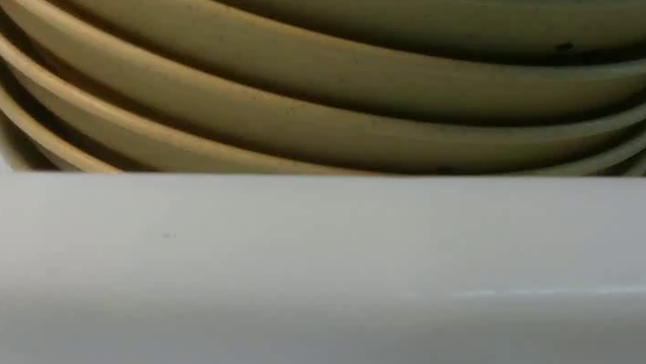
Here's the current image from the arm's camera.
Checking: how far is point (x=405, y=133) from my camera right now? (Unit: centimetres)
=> 17cm
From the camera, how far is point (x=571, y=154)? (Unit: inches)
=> 7in
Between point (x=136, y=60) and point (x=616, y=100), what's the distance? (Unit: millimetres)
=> 107mm
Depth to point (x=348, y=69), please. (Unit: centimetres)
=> 17cm
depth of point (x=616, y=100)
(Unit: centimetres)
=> 19cm
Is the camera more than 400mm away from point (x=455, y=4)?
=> no
